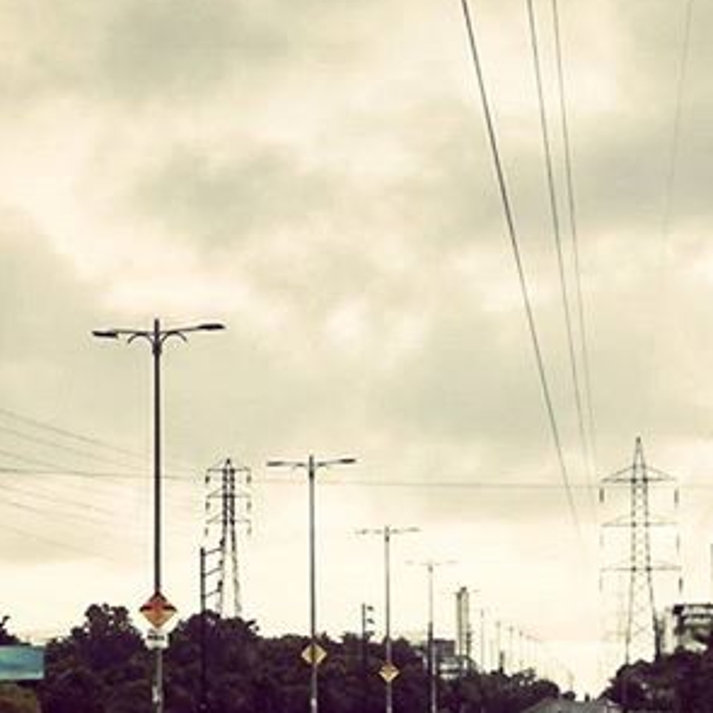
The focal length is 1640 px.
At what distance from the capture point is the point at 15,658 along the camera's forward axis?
7783cm

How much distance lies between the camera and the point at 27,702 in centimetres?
5743

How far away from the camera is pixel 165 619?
145 ft

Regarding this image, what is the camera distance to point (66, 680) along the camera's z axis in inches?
2745
